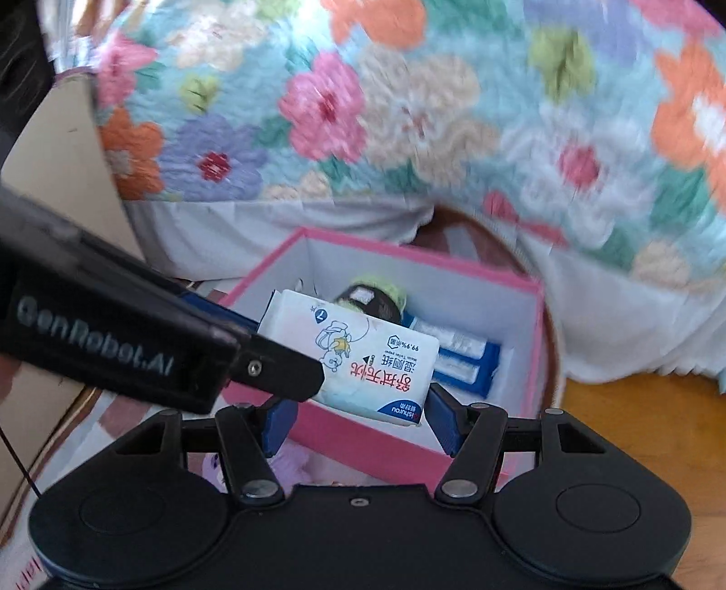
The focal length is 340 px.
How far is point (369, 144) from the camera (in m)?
0.353
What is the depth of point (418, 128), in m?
0.300
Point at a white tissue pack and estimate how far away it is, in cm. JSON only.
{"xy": [376, 363], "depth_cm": 14.2}
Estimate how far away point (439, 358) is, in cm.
36.1
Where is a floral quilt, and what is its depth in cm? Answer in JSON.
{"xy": [576, 121], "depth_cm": 20.2}
